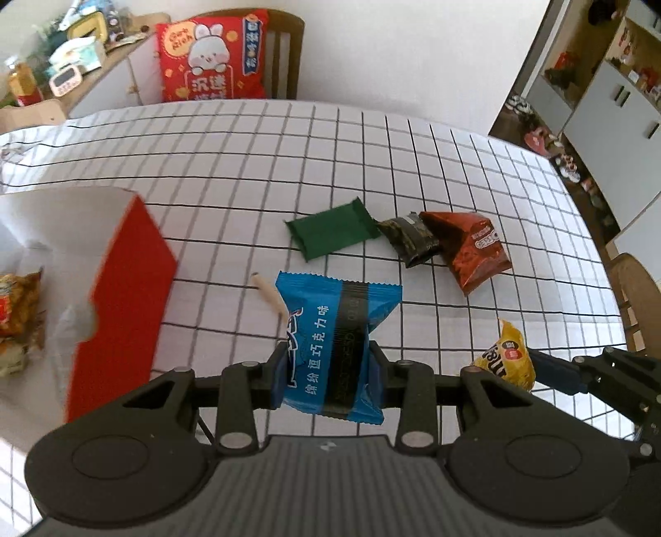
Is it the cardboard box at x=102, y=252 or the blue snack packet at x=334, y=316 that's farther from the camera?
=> Ranking the cardboard box at x=102, y=252 and the blue snack packet at x=334, y=316 by depth, the farther comes out as the cardboard box.
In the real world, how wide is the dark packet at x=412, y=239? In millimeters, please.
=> Width-wise, the dark packet at x=412, y=239 comes in at 40 millimeters.
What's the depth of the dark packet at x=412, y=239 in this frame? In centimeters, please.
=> In this image, the depth of the dark packet at x=412, y=239 is roughly 29.1 centimeters.
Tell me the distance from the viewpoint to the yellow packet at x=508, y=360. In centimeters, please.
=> Relative to the camera, the yellow packet at x=508, y=360 sits at a depth of 14.7 centimeters.
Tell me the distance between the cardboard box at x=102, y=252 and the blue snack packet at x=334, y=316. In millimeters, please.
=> The actual distance between the cardboard box at x=102, y=252 and the blue snack packet at x=334, y=316 is close to 169 millimeters.
